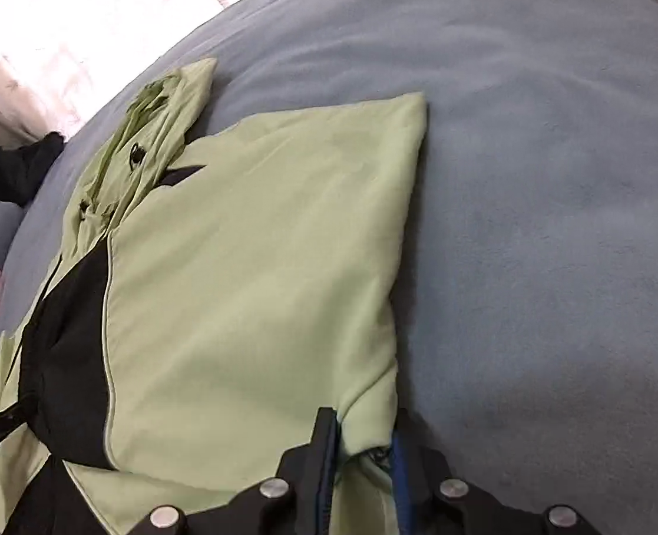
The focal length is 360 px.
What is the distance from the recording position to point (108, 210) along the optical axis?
36.1 cm

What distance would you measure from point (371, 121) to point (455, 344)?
0.474 ft

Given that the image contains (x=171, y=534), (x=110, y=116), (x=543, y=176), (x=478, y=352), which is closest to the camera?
(x=171, y=534)

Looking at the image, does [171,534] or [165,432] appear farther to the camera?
[165,432]

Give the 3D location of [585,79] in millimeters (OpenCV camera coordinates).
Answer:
(148, -123, 156)

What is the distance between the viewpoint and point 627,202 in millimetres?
111

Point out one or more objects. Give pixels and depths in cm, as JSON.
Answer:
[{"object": "blue-grey bedspread", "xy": [597, 184], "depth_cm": 12.2}]

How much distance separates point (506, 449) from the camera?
0.09m

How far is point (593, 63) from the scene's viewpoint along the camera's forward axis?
0.525 feet

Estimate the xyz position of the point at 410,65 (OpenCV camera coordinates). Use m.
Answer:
(0.056, -0.153, 0.234)

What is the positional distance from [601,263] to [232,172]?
218mm

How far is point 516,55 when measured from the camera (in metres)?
0.19

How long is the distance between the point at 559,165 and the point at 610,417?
0.364 feet

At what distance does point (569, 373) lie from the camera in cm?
9.2

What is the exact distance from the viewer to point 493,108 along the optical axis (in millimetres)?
173

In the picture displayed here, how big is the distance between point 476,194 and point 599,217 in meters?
0.06

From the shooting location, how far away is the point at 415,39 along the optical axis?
0.844 feet

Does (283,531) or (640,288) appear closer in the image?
(283,531)
